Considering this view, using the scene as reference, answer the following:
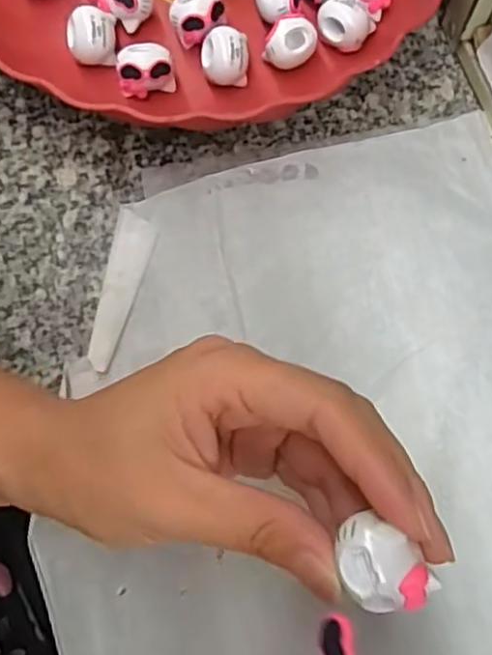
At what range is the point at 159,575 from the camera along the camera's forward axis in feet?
0.87

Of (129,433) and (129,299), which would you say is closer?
(129,433)

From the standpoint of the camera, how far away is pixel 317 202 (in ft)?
0.94

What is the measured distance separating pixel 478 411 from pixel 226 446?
115 millimetres

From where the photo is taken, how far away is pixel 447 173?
0.958ft

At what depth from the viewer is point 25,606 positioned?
31.0 centimetres

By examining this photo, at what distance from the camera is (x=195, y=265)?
0.29m

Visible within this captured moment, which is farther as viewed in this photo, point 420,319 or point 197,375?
point 420,319

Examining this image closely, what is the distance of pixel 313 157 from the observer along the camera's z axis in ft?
0.95

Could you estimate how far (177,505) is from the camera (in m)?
0.18

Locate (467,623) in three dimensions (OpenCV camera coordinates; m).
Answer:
(0.084, 0.112, 0.253)

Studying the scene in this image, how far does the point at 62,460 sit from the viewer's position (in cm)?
19.9

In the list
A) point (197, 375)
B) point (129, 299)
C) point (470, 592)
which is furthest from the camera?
point (129, 299)

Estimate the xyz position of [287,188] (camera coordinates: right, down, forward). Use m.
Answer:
(0.018, -0.062, 0.288)

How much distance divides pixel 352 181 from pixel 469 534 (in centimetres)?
15.5

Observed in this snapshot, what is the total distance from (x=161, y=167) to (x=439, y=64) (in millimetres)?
145

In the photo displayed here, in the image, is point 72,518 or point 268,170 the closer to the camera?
point 72,518

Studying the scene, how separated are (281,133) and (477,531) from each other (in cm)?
19.3

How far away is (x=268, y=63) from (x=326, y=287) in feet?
0.39

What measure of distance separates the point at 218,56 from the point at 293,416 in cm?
19.1

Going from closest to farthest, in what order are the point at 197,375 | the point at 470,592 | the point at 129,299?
the point at 197,375, the point at 470,592, the point at 129,299

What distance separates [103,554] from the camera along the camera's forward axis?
0.881 feet

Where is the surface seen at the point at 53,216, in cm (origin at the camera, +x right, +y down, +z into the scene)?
(-8.6, -5.0, 30.3)
